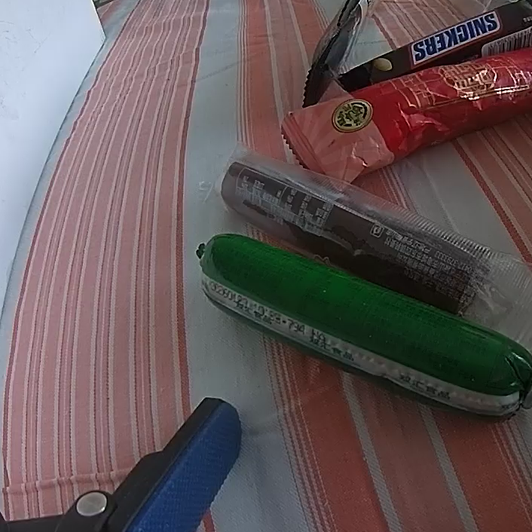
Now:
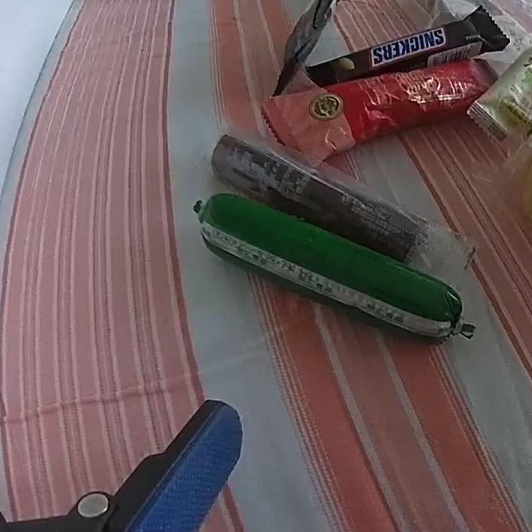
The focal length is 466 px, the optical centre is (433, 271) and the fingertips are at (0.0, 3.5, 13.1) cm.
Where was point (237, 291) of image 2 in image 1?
[248, 355]
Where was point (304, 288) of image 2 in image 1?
[320, 354]
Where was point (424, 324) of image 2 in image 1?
[479, 400]
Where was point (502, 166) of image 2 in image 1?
out of view
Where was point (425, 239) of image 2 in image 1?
[485, 275]
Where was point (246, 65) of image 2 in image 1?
[276, 84]
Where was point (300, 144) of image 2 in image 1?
[323, 164]
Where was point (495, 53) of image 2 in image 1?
out of view
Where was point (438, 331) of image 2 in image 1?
[501, 408]
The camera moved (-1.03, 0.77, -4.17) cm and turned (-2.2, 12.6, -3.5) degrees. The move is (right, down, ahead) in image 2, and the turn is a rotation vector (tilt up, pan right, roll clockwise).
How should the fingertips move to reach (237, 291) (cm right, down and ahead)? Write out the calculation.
Same point in image 1: (248, 355)
Lens distortion: large, but it has little effect on this depth
Corrected for the turn = (248, 355) rotated by (2.2, -12.6, 3.5) degrees = (112, 330)
Disparity in x = 112 - 237 = -125 px
Pixels from centre = 112 - 433 = -321 px
Depth = (focal length * move right - pixels from centre * move ahead) / disparity = (466 * (-1.03) - (-321) * (-4.17)) / (-125) = (-479.98 - 1338.57) / (-125) = -1818.55 / (-125) = 14.5 cm
Right of the camera: about -6.5 cm
Down from the camera: about 0.7 cm
Offset = (right, down, depth) - fingertips = (-6.5, 0.7, 14.5) - (0.0, 3.5, 13.1) = (-6.5, -2.8, 1.4) cm
Between the fingers? no
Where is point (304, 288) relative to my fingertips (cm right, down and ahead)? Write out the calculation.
Same point in image 1: (320, 354)
Lens distortion: small
Corrected for the turn = (320, 354) rotated by (2.2, -12.6, 3.5) degrees = (200, 331)
Disparity in x = 200 - 304 = -104 px
Pixels from centre = 200 - 433 = -233 px
Depth = (focal length * move right - pixels from centre * move ahead) / disparity = (466 * (-1.03) - (-233) * (-4.17)) / (-104) = (-479.98 - 971.61) / (-104) = -1451.59 / (-104) = 14.0 cm
Right of the camera = (x - centre x) * depth / focal length = (304 - 433) * 14.0 / 466 = -3.9 cm
Down from the camera = (y - centre y) * depth / focal length = (288 - 271) * 14.0 / 466 = 0.5 cm
Offset = (right, down, depth) - fingertips = (-3.9, 0.5, 14.0) - (0.0, 3.5, 13.1) = (-3.9, -3.0, 0.9) cm
Between the fingers? no
